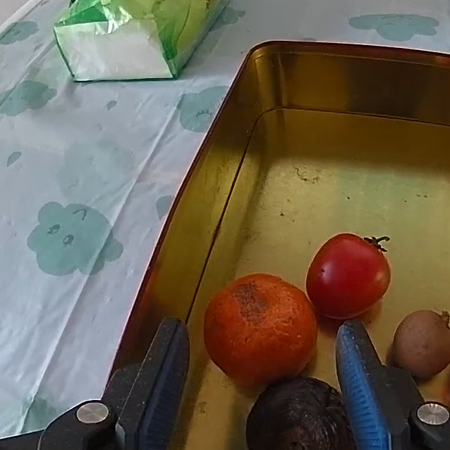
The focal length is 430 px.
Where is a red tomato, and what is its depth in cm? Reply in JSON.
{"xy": [347, 276], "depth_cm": 16.1}
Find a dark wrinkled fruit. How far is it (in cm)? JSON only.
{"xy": [300, 431], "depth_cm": 12.9}
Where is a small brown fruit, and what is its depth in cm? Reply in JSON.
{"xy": [424, 345], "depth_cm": 14.6}
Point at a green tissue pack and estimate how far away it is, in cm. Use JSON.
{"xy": [144, 22], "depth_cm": 25.6}
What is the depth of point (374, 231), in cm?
19.9
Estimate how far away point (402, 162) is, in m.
0.220
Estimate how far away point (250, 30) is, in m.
0.314
